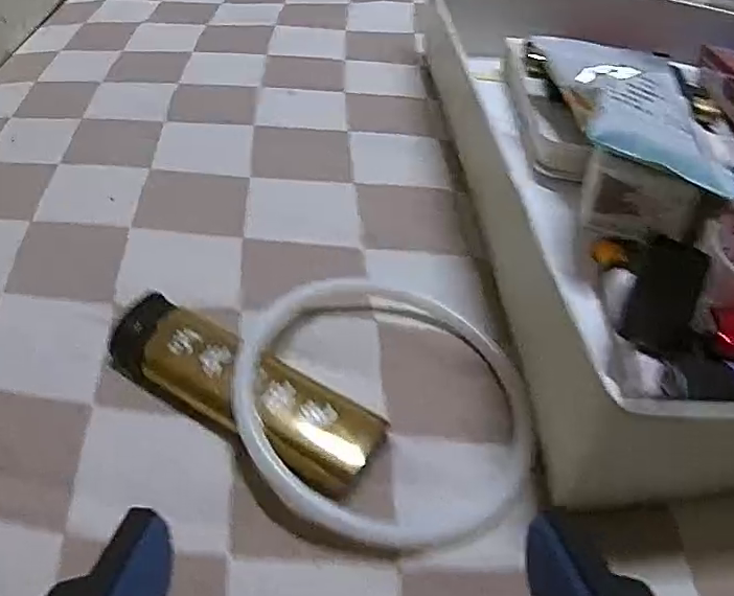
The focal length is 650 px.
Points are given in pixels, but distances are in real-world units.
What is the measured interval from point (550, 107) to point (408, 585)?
0.201m

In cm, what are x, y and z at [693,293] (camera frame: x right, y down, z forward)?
(9.4, -0.3, 16.9)

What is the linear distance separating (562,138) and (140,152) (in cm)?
16.8

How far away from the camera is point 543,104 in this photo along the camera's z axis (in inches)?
10.16

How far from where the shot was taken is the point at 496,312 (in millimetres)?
201

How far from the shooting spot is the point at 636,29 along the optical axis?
321mm

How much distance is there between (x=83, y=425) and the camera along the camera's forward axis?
0.504 feet

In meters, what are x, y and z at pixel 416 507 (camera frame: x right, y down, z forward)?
(0.012, 0.051, 0.150)

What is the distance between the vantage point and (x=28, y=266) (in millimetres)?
193

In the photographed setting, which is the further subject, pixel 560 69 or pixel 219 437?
pixel 560 69

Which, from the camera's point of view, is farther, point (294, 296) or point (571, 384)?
point (294, 296)

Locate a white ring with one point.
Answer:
(496, 389)

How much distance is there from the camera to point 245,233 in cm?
21.4

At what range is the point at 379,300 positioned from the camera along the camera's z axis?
7.78 inches

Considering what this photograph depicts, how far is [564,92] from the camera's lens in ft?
0.764

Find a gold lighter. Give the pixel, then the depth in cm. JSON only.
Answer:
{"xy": [307, 426], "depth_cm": 15.3}

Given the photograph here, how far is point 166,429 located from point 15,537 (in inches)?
1.91

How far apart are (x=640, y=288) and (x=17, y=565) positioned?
0.179 meters

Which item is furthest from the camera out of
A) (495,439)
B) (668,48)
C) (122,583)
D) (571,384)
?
(668,48)

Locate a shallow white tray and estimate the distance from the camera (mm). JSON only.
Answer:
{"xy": [568, 415], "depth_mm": 142}
